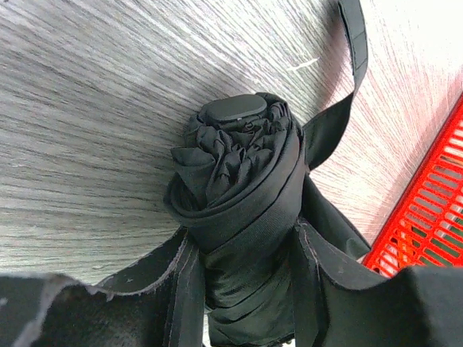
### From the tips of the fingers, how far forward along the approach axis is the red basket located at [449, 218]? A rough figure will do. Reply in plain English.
Counting only the direction the gripper points, the red basket located at [449, 218] is ahead of the jaw tips by 7 inches.

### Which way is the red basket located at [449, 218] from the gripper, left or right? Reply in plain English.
In this image, the red basket located at [449, 218] sits on the gripper's right.

